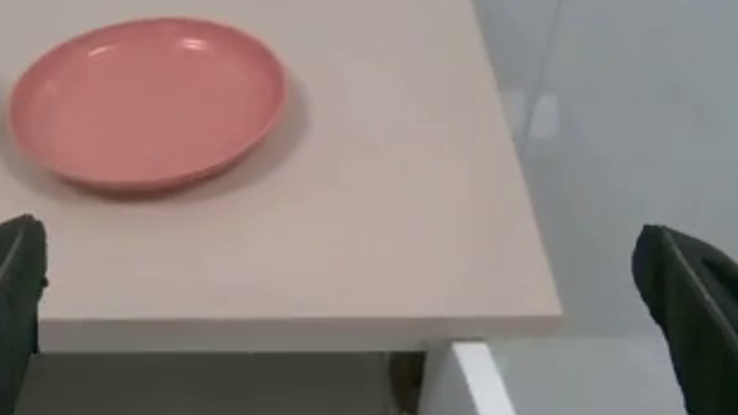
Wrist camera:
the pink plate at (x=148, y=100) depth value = 0.487 meters
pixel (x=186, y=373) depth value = 0.761 meters
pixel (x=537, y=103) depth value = 1.050 meters
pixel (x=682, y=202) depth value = 1.213 meters
